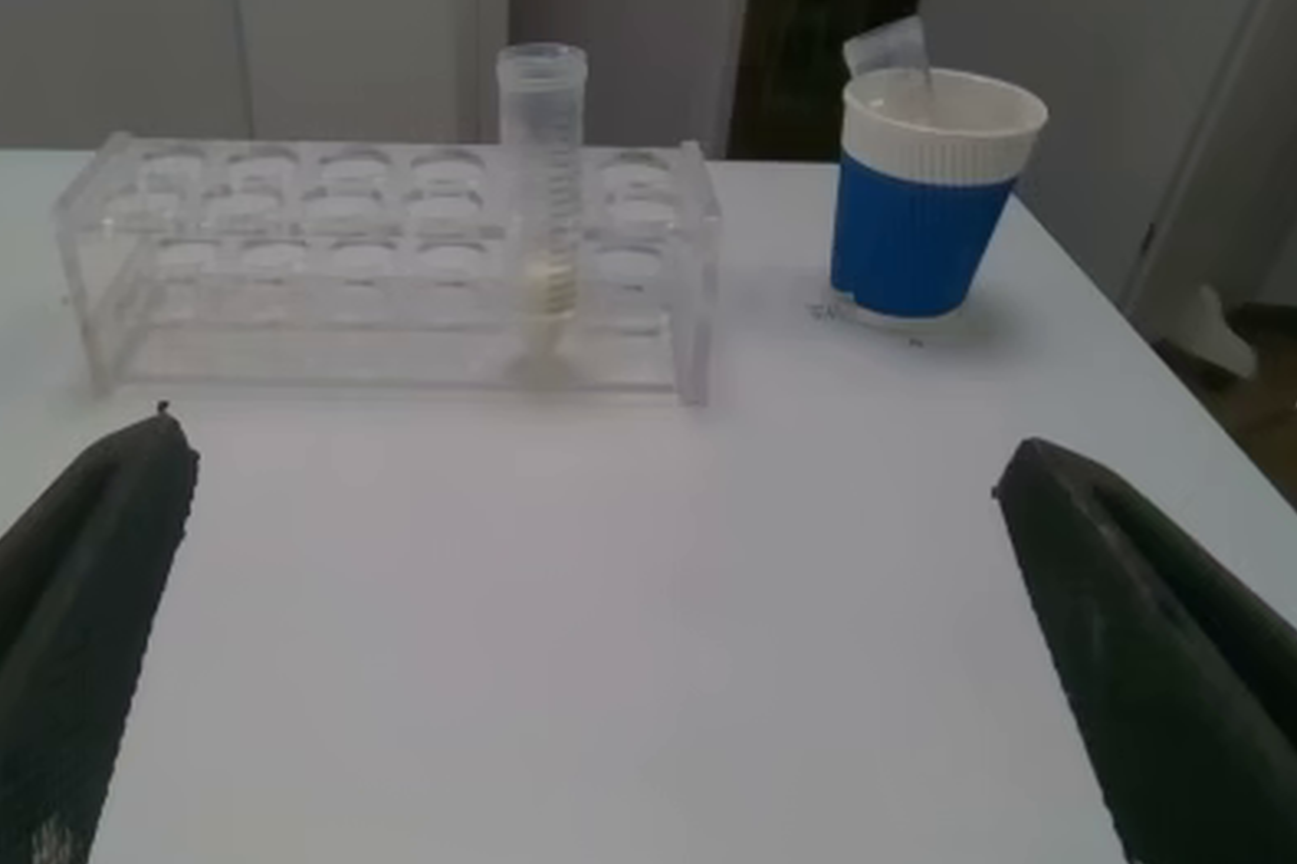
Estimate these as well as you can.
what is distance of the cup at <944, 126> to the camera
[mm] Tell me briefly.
Roughly 435 mm.
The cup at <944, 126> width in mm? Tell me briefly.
64 mm
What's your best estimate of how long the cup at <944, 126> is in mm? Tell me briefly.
Approximately 101 mm.
